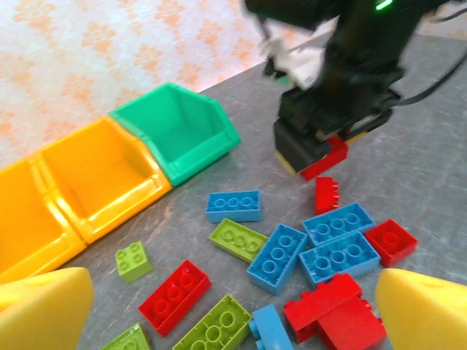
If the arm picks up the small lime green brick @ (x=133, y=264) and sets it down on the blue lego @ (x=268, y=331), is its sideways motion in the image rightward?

yes

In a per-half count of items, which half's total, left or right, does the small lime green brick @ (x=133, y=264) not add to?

right

